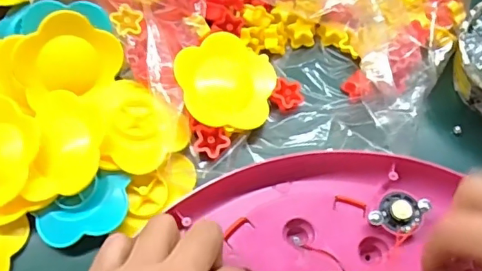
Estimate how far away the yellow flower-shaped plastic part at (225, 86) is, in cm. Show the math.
Edge pixels: (174, 75), (277, 75)
Physical size ≈ 8.0 cm
Apparent size = 277 - 174 = 103 px
Focal length ≈ 500 px
Distance from the camera = focal length · physical size / apparent size = 500 · 8.0 / 103 = 38.8 cm
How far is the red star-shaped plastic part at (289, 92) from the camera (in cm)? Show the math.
Edge pixels: (294, 80), (281, 112)
Physical size ≈ 2.7 cm
Apparent size = √((294 - 281)² + (112 - 80)²) = 35 px
Distance from the camera = focal length · physical size / apparent size = 500 · 2.7 / 35 = 38.6 cm
